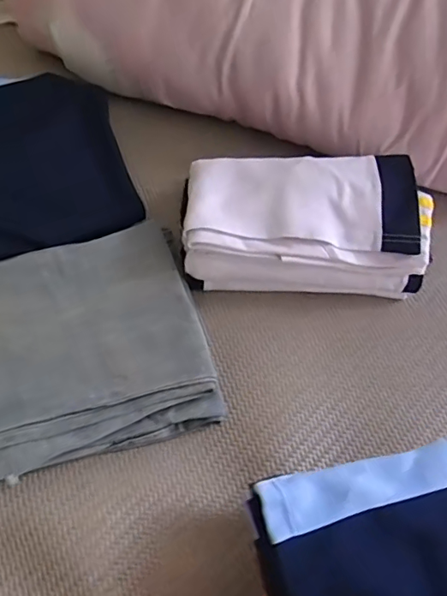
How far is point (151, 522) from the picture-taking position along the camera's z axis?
0.45m

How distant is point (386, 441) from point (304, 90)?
0.41 metres

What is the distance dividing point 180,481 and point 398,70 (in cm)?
50.0

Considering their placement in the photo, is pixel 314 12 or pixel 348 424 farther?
pixel 314 12

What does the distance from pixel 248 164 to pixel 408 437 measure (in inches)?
12.87

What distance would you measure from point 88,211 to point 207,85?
22.8 cm

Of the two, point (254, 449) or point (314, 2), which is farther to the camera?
point (314, 2)

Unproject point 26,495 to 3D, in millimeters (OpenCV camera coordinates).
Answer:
(-173, 173, 452)

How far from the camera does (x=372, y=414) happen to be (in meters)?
0.52

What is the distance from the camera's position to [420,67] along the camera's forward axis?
1.873ft

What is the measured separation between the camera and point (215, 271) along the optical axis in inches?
21.29

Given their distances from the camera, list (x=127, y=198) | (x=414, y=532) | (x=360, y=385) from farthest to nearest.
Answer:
(x=127, y=198)
(x=360, y=385)
(x=414, y=532)

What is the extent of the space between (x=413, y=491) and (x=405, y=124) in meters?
0.41

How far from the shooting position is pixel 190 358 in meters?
0.50

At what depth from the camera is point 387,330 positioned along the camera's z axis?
56.0 centimetres

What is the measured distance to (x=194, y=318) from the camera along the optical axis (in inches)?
20.68

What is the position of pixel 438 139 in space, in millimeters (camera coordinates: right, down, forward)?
(249, -184, 591)

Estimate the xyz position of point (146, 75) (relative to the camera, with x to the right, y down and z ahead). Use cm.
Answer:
(-10.1, -29.1, 66.3)

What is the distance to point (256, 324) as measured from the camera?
0.56 meters

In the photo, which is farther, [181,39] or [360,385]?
[181,39]

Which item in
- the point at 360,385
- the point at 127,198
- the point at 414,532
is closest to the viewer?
the point at 414,532

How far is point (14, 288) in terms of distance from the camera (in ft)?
1.67

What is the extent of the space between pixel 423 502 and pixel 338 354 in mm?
184
